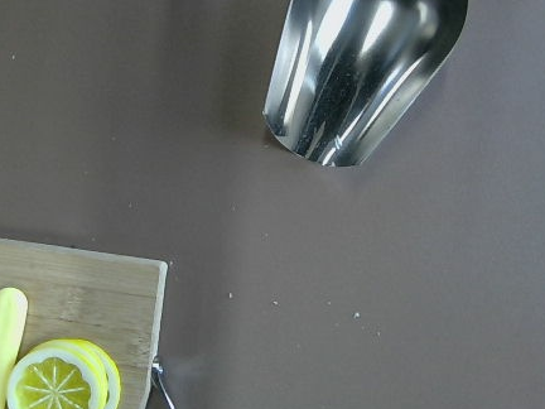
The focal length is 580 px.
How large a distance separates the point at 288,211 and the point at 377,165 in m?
0.063

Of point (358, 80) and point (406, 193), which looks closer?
point (358, 80)

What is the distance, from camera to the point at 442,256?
1.209 ft

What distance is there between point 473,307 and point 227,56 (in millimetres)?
220

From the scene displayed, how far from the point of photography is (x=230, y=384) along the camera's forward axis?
14.91 inches

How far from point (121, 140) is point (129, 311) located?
0.353 feet

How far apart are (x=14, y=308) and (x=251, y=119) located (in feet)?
0.612

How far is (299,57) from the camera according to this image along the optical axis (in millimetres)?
338

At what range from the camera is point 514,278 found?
1.205 ft

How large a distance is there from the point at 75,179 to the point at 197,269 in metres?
0.099

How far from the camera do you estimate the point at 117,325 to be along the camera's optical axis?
36.4cm

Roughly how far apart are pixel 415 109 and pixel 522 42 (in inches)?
3.03

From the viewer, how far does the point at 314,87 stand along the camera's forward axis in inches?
13.56

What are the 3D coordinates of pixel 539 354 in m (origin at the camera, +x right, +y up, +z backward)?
(0.165, -0.092, -0.369)

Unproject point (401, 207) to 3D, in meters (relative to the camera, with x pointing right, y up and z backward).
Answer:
(0.081, -0.002, -0.368)

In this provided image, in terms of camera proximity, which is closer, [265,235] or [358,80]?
[358,80]

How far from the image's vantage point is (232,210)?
1.222 ft

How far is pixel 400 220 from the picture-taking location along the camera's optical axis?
0.368m

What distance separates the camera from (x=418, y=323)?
0.371 meters

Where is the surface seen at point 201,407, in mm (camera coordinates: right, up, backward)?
(-46, -129, -380)

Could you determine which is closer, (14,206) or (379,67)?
(379,67)
